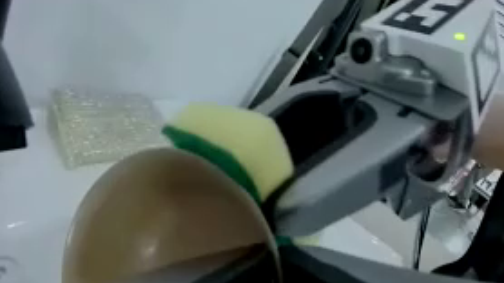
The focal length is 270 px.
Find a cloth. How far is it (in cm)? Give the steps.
Pixel: (232, 146)
Edges: (218, 165), (255, 112)
Span in the image = sqrt((255 - 218)**2 + (165 - 112)**2) = 65 px
True span ~ 2.7 cm
Depth = focal length * true span / span in the image = 270 * 2.7 / 65 = 11.2 cm
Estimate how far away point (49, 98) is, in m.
0.23
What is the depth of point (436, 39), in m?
0.14
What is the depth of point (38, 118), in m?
0.21
